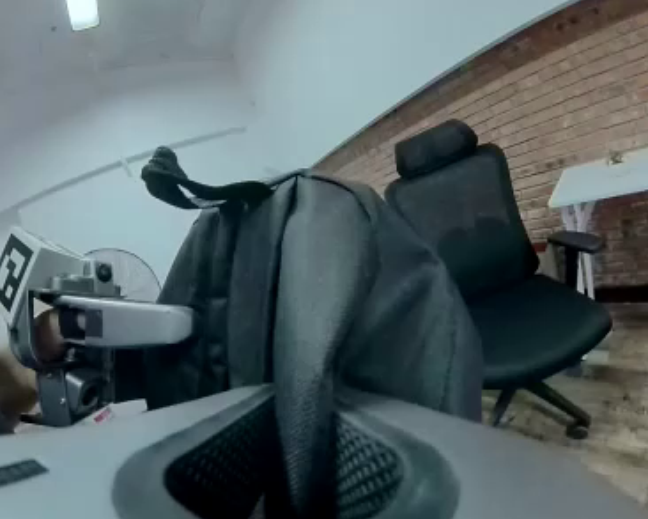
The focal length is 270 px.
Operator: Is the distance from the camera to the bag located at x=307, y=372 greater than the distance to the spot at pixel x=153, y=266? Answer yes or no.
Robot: no
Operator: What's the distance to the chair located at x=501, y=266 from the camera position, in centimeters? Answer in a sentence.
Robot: From where the picture was taken, the chair located at x=501, y=266 is about 96.1 cm away.
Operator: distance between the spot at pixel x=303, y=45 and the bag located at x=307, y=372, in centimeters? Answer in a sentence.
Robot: The spot at pixel x=303, y=45 and the bag located at x=307, y=372 sit about 227.2 cm from each other.
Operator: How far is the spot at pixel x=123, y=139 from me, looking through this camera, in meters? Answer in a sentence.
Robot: The spot at pixel x=123, y=139 appears at a camera distance of 1.727 m.
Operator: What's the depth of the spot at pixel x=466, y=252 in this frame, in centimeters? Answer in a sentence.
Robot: Measured from the camera, the spot at pixel x=466, y=252 is 99.7 cm away.
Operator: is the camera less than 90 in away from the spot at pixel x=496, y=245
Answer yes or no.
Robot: yes
